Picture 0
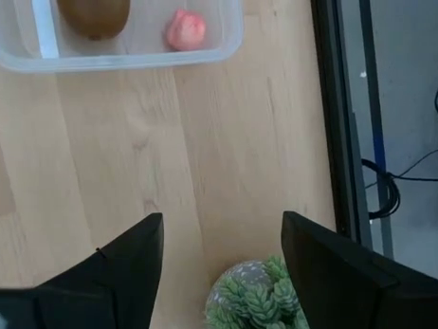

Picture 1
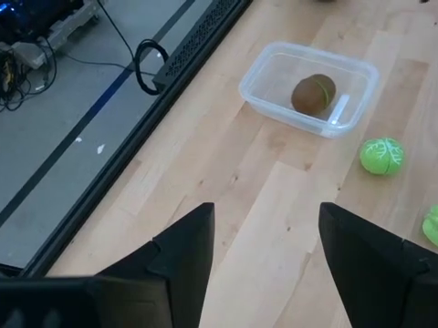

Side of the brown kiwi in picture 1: right.
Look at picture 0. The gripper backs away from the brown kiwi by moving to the right.
